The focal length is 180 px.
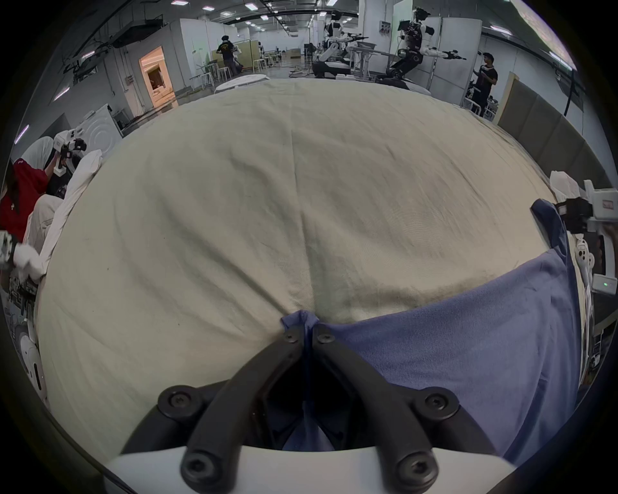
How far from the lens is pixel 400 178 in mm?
164

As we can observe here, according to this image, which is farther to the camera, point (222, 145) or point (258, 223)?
point (222, 145)

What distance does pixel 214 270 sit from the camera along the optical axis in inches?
4.86

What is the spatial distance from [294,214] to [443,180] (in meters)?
0.179

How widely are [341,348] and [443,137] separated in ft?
1.223

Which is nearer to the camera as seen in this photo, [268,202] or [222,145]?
[268,202]

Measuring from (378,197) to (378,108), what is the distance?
280 mm

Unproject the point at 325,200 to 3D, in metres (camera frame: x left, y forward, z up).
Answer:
(-0.014, 0.148, 0.040)

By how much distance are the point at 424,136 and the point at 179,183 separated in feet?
1.196

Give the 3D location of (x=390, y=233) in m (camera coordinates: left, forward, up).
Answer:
(-0.064, 0.135, 0.011)

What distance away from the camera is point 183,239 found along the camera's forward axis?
0.435ft

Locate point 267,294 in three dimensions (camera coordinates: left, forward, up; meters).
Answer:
(0.027, 0.115, -0.031)

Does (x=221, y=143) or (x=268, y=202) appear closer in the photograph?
(x=268, y=202)

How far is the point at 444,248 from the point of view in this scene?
133 millimetres

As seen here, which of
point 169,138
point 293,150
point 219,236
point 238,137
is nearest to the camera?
point 219,236

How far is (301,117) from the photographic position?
24.0 centimetres

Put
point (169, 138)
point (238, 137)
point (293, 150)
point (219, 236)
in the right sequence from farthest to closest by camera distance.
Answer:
point (169, 138) → point (238, 137) → point (293, 150) → point (219, 236)

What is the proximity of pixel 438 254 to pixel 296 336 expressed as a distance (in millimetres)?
132

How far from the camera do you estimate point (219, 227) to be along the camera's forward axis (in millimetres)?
137

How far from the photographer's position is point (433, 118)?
0.942 ft

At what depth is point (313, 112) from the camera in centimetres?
25.2

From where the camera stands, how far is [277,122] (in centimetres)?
23.2

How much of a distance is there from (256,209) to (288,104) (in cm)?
28.3
